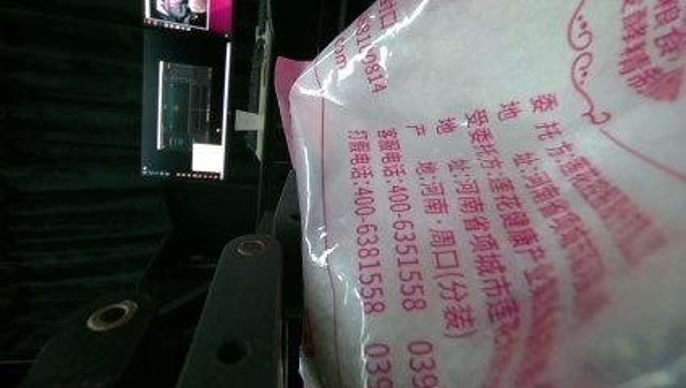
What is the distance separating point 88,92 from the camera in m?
2.161

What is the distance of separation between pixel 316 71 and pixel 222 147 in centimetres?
198.9

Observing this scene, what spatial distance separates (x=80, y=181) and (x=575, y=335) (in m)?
2.734

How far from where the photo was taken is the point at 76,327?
60mm

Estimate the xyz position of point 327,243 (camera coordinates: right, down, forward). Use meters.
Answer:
(-0.004, 0.012, 0.083)

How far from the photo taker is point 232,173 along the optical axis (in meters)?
1.994

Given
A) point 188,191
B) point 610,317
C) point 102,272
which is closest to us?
point 610,317

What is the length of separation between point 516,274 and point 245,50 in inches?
85.91

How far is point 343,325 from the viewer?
73 mm

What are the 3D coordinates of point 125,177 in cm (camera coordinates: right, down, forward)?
(-140.1, -11.2, 224.8)

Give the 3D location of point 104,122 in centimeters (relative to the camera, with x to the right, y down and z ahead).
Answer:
(-150.3, -45.6, 219.5)

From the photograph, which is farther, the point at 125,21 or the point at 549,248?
the point at 125,21

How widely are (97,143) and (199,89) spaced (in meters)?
0.835

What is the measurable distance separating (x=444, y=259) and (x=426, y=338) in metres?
0.017

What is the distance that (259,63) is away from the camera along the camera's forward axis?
1.606 meters

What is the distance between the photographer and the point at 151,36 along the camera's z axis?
1.874 m

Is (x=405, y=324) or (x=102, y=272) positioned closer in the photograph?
(x=405, y=324)

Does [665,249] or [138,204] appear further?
[138,204]

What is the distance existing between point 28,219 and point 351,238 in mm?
2858

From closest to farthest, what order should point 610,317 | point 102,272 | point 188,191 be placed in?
point 610,317
point 188,191
point 102,272

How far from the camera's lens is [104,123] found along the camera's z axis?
2.197m

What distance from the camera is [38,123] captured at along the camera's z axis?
2.122m

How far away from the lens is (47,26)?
81.71 inches
